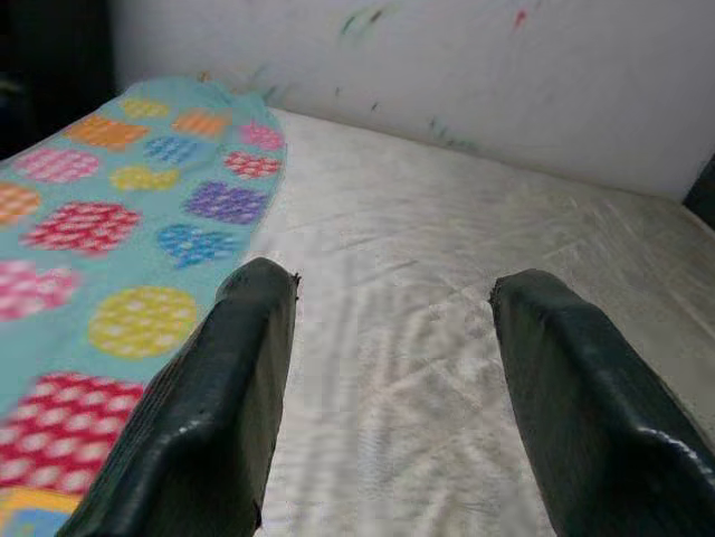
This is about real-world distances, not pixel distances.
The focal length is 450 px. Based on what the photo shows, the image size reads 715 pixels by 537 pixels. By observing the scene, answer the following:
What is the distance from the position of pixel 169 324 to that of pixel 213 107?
0.818 m

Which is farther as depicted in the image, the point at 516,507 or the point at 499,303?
the point at 516,507

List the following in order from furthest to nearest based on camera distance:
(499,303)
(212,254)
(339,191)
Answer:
(339,191), (212,254), (499,303)

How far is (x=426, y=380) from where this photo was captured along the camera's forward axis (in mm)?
630

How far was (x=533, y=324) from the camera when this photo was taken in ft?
0.262

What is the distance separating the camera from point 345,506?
468 mm

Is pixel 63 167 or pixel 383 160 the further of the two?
pixel 383 160

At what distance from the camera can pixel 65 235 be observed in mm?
717

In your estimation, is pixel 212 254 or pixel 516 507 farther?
pixel 212 254

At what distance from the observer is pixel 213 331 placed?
6.7cm

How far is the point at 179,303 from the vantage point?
2.129 ft

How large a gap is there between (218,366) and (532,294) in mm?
57

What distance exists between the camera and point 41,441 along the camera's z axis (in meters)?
0.459

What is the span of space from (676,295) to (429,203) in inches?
22.55

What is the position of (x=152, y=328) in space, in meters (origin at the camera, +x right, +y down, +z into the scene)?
(-0.271, 0.086, 0.603)

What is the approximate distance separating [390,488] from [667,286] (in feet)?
2.809

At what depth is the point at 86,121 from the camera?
3.358 feet

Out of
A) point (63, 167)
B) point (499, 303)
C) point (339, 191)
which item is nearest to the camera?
point (499, 303)

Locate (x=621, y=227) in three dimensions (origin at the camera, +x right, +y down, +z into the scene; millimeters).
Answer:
(714, -95, 1224)

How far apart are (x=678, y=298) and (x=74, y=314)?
3.713 ft

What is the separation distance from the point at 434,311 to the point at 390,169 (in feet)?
1.828

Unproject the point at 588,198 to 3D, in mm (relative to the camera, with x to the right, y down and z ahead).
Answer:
(686, -191, 1347)

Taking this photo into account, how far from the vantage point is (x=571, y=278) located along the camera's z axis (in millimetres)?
948
